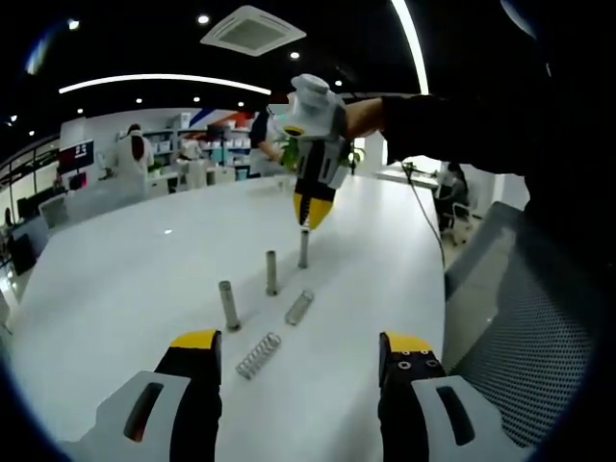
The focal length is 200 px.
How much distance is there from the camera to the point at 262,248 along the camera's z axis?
0.377 meters

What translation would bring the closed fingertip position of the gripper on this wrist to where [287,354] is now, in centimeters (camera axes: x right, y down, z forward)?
(-2.2, 5.1, 5.3)

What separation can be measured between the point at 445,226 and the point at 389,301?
3.649 metres

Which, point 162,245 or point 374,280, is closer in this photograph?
point 374,280

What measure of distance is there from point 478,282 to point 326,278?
0.790ft

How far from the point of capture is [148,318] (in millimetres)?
178

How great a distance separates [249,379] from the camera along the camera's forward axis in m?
0.138

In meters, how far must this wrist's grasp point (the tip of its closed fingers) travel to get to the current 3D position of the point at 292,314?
0.109

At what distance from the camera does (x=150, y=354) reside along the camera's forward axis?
13.3 centimetres

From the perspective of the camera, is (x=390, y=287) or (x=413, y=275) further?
(x=413, y=275)

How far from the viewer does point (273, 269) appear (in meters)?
0.239

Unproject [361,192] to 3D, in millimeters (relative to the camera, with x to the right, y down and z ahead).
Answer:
(292, -240, 1039)

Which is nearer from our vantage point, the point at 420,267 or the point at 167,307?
the point at 167,307

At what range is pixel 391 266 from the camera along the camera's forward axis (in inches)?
13.12

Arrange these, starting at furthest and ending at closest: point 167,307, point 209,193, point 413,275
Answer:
point 209,193, point 413,275, point 167,307

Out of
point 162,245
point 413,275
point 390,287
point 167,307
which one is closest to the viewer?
point 167,307

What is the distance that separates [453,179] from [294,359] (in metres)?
3.835

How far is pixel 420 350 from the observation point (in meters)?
0.076

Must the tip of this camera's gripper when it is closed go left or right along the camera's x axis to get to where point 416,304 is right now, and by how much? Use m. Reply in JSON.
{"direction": "right", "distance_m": 0.145}

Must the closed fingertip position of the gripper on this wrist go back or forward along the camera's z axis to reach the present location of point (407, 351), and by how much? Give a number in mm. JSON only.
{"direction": "back", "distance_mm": 38}

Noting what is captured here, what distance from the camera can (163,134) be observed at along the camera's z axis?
3.082 metres

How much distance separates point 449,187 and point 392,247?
349.7cm

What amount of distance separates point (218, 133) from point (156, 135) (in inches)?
55.70

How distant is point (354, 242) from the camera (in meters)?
0.425

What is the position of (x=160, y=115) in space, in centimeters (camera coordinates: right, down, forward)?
(-315.1, -265.1, 292.6)

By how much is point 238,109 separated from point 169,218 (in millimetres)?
4914

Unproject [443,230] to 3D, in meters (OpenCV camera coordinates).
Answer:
(2.419, -0.133, 3.021)
